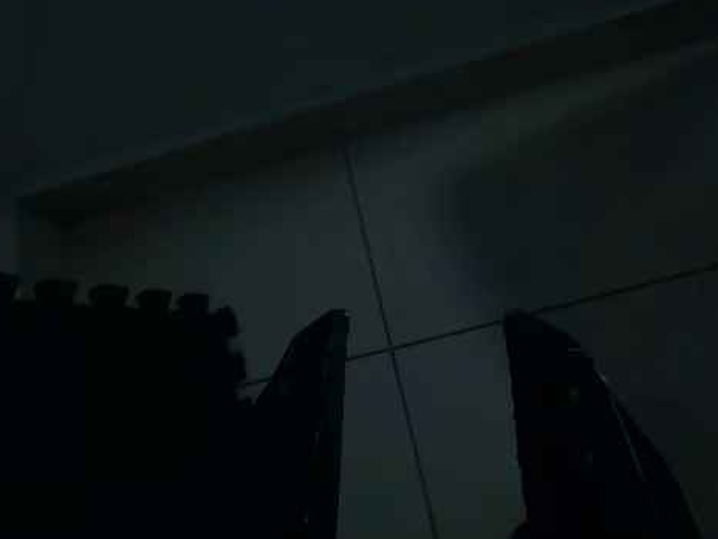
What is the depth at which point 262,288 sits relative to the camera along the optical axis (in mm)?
753

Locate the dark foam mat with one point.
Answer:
[58,462]

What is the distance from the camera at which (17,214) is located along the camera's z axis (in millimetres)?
768

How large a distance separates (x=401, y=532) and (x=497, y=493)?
0.352 feet

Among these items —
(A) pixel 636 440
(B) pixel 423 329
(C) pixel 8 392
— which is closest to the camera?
(A) pixel 636 440

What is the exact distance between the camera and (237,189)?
80.1 centimetres

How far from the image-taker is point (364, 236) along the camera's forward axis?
0.744 m

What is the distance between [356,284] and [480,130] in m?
0.243

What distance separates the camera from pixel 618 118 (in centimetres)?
74.1

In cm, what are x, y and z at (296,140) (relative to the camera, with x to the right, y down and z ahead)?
(-7.8, -16.0, 77.1)

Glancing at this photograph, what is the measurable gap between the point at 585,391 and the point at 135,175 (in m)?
0.779

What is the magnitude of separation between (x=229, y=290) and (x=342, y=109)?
0.258 metres

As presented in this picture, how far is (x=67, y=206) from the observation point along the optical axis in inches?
31.98

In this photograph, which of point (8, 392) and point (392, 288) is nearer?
point (8, 392)

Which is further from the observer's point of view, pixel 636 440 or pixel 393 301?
pixel 393 301

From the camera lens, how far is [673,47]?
0.745 m

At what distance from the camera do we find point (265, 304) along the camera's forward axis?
0.746 meters

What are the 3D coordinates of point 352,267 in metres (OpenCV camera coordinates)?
(-0.008, -0.002, 0.735)
